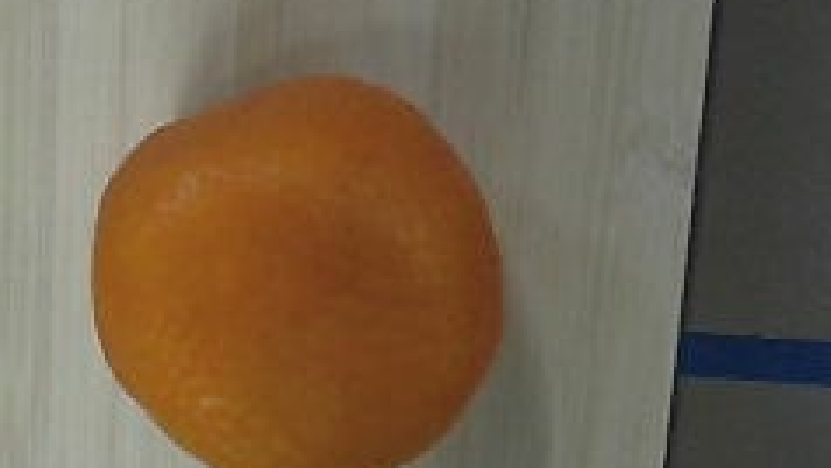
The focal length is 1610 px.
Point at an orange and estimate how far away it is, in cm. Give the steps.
Pixel: (295, 281)
Opposite edges: (109, 358), (486, 220)
Size in the image = sqrt((486 - 109)^2 + (358 - 220)^2) = 401 px
Physical size ≈ 6.3 cm
Depth = focal length * physical size / size in the image = 1610 * 6.3 / 401 = 25.3 cm
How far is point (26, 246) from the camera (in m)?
0.283
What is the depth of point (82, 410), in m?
0.291
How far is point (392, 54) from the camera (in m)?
0.269
